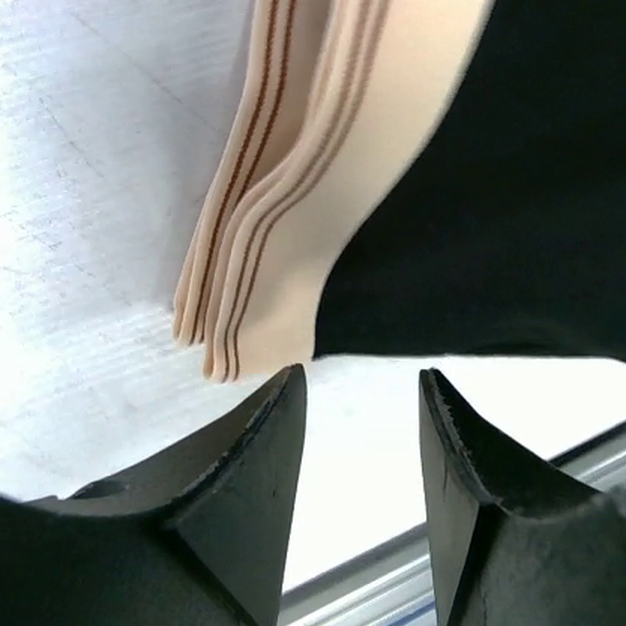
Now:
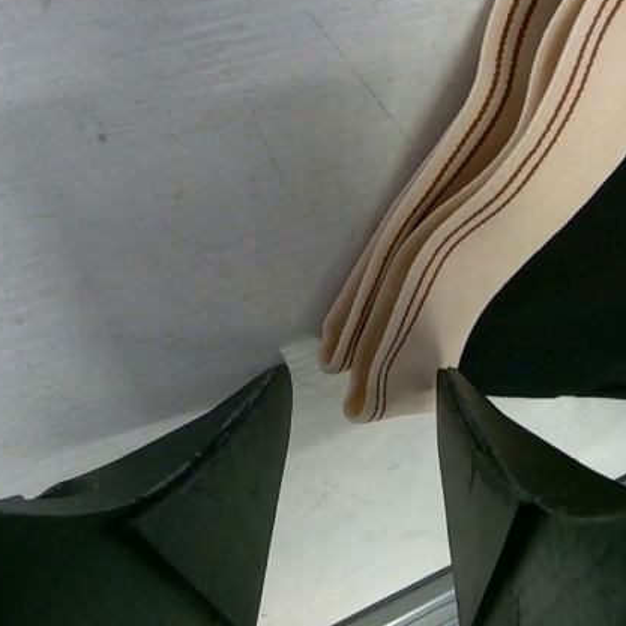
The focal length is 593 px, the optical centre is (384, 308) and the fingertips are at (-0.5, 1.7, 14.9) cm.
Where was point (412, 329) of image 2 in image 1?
[250, 300]
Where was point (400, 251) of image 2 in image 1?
[225, 233]
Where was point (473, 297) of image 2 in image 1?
[311, 267]
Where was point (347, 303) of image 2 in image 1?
[187, 281]
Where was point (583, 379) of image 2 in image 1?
[466, 336]
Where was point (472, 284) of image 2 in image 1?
[305, 255]
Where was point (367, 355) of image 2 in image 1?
[213, 326]
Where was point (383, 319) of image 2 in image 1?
[220, 293]
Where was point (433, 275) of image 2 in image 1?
[258, 252]
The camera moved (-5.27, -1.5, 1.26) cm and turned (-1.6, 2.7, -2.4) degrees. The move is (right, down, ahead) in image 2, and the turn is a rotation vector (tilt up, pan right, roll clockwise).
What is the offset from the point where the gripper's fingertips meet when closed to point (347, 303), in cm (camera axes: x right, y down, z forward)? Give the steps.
Match in image 1: (187, 281)
Lens distortion: small
With the camera's turn undone = (187, 281) rotated by (1.6, -2.7, 2.4) degrees = (157, 255)
Parallax in x = 157 − 347 = -190 px
Pixels from centre = 157 − 384 = -227 px
Depth = (focal length × move right − pixels from centre × move ahead) ÷ parallax = (593 × (-5.27) − (-227) × 1.26) ÷ (-190) = (-3125.11 − (-286.02)) ÷ (-190) = -2839.09 ÷ (-190) = 14.9 cm
Right of the camera = (x − centre x) × depth ÷ focal length = (347 − 384) × 14.9 ÷ 593 = -0.9 cm
Down from the camera = (y − centre y) × depth ÷ focal length = (303 − 308) × 14.9 ÷ 593 = -0.1 cm
Offset = (right, down, depth) − fingertips = (-0.9, -0.1, 14.9) − (-0.5, 1.7, 14.9) = (-0.4, -1.8, 0.0) cm
Between the fingers? maybe
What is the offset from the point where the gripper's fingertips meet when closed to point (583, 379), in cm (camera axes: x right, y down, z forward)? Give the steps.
Match in image 1: (466, 336)
Lens distortion: small
With the camera's turn undone = (466, 336) rotated by (1.6, -2.7, 2.4) degrees = (437, 322)
Parallax in x = 437 − 583 = -146 px
Pixels from centre = 437 − 384 = 53 px
Depth = (focal length × move right − pixels from centre × move ahead) ÷ parallax = (593 × (-5.27) − 53 × 1.26) ÷ (-146) = (-3125.11 − 66.78) ÷ (-146) = -3191.89 ÷ (-146) = 21.9 cm
Right of the camera = (x − centre x) × depth ÷ focal length = (583 − 384) × 21.9 ÷ 593 = 7.3 cm
Down from the camera = (y − centre y) × depth ÷ focal length = (379 − 308) × 21.9 ÷ 593 = 2.6 cm
Offset = (right, down, depth) − fingertips = (7.3, 2.6, 21.9) − (-0.5, 1.7, 14.9) = (7.8, 0.9, 7.0) cm
Between the fingers? no
